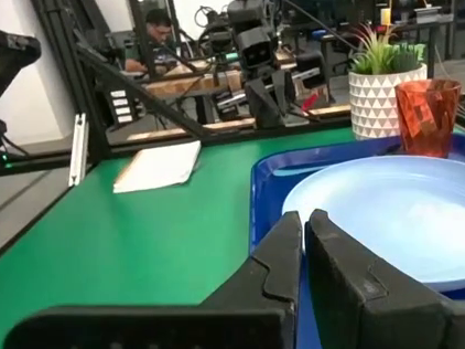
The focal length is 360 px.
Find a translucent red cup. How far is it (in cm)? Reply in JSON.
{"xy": [426, 96], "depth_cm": 49.2}
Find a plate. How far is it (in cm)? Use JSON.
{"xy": [439, 215], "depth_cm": 40.0}
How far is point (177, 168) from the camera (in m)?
0.634
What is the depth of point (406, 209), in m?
0.418
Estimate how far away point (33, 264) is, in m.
0.425
